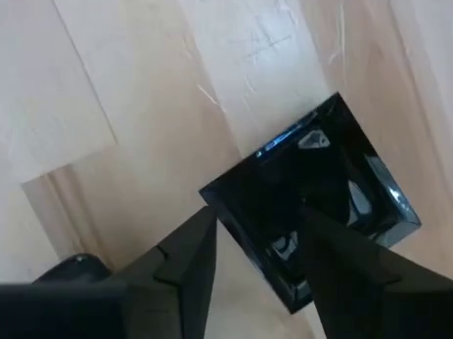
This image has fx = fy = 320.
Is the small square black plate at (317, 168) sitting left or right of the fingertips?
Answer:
right
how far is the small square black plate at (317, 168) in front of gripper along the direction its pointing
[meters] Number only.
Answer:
0.015
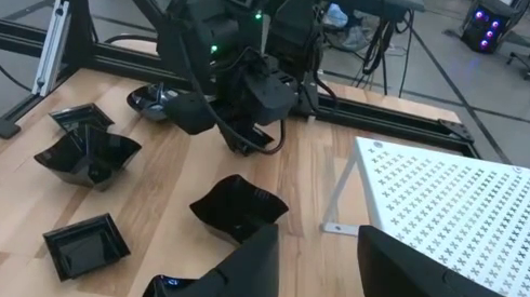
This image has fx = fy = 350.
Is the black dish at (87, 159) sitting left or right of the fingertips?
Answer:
left
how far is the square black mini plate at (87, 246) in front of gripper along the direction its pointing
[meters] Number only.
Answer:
0.210
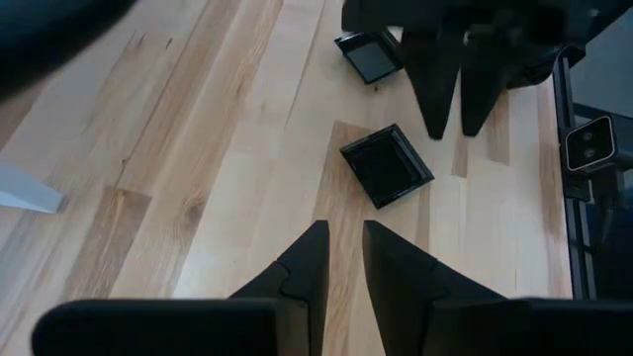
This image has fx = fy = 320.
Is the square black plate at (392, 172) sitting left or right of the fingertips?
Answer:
right
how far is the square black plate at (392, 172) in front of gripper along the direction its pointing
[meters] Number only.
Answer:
0.177
